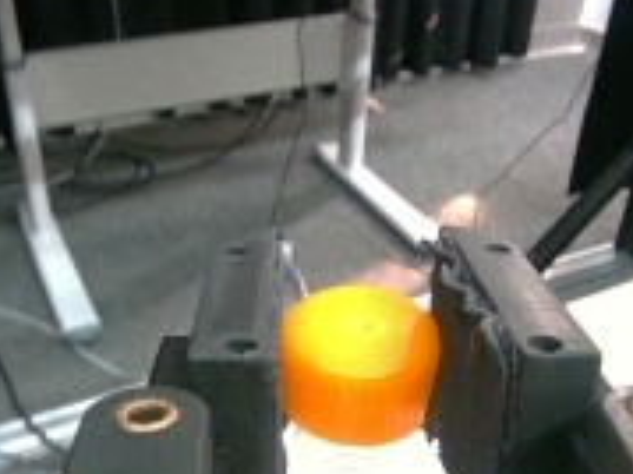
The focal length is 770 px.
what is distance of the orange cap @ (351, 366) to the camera Depth: 9.4 cm.
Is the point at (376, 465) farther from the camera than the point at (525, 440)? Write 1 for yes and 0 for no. 1
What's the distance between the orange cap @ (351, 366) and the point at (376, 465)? 1.6 cm
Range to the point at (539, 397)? 7.6 cm from the camera.
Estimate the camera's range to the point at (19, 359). It's roughly 131.1 cm from the lens.
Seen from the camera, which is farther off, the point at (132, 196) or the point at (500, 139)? That would be the point at (500, 139).
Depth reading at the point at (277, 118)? That's 220.8 cm.
